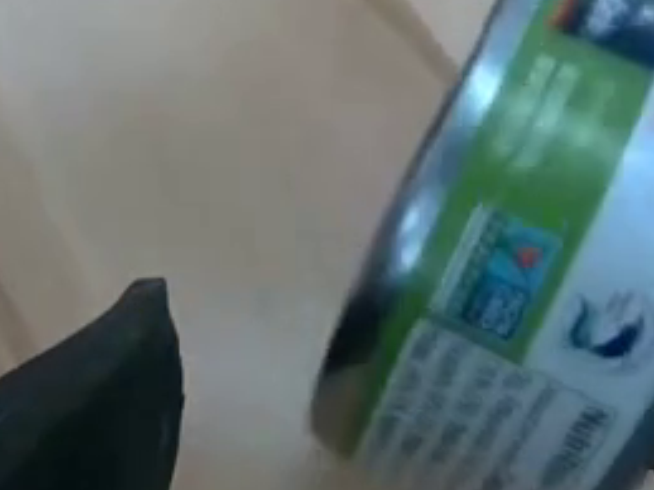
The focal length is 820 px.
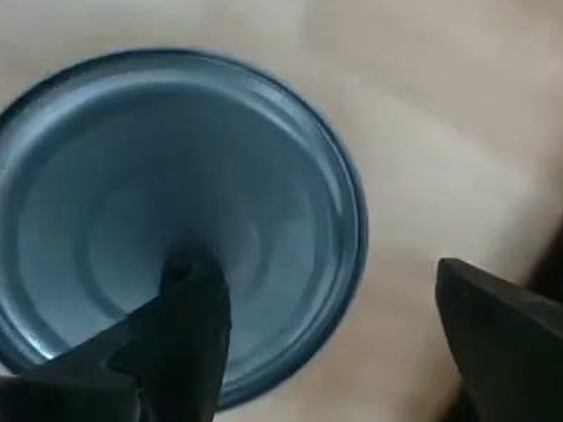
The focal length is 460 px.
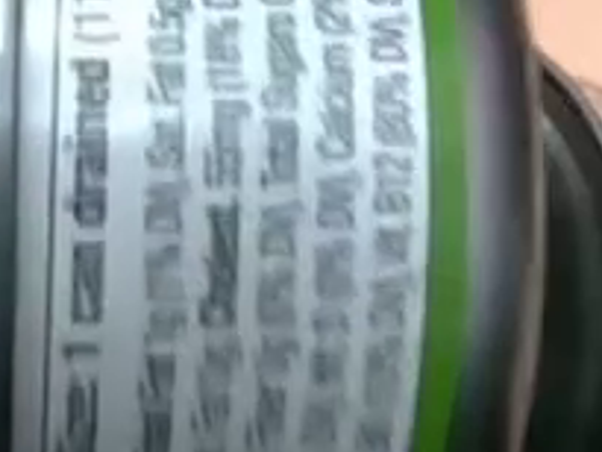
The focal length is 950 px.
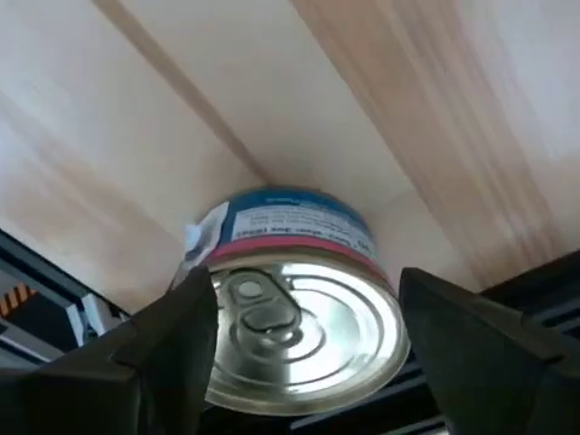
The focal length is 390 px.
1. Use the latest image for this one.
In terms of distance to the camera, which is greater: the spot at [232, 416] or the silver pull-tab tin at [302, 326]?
spot at [232, 416]
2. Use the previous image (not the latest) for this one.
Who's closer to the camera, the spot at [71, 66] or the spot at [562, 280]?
spot at [71, 66]
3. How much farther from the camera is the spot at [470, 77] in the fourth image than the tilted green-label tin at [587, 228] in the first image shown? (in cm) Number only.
3.8
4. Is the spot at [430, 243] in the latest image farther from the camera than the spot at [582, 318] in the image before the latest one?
Yes
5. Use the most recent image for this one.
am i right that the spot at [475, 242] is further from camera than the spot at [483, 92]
Yes
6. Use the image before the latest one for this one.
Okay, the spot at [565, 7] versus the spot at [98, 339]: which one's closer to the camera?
spot at [98, 339]
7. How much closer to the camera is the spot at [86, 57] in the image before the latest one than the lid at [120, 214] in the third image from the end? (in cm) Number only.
5.9
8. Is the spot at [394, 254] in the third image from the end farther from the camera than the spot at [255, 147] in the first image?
No
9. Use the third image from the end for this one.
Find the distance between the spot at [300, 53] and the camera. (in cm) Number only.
11.8
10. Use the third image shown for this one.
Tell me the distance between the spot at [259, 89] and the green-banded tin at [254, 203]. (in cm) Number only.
0.7
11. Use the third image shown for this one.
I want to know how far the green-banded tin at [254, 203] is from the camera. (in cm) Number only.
6.0
